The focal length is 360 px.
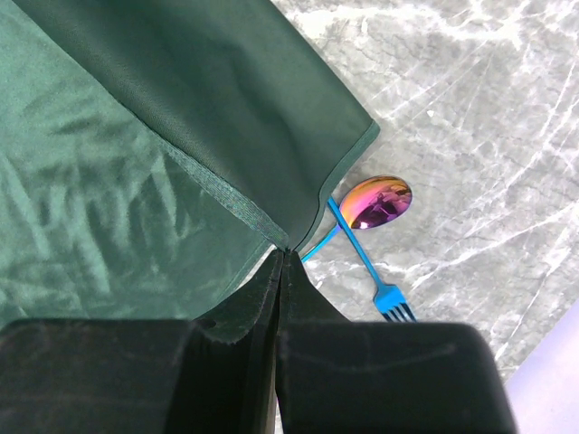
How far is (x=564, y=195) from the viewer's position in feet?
1.010

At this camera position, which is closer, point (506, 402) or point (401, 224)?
point (506, 402)

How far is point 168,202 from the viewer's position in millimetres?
234

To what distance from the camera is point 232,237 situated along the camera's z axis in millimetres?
253

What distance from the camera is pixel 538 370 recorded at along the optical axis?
384 mm

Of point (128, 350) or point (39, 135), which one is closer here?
point (128, 350)

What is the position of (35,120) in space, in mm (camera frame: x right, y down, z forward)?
(-150, -54, 202)

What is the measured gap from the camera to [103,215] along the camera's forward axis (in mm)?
228

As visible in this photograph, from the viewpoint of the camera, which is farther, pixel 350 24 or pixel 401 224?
pixel 401 224

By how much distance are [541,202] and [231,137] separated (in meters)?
0.269

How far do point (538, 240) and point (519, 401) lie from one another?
0.671ft

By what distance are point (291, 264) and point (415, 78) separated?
0.599ft

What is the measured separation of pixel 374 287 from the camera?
296 millimetres

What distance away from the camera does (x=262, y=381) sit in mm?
61

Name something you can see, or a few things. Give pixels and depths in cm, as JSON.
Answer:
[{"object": "magenta bowl", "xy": [380, 200], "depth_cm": 24.3}, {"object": "blue fork", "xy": [384, 294], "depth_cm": 29.7}]

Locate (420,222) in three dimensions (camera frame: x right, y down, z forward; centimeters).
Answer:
(9.9, 0.6, 28.4)

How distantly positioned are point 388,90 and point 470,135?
0.254 ft

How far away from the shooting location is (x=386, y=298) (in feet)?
0.978
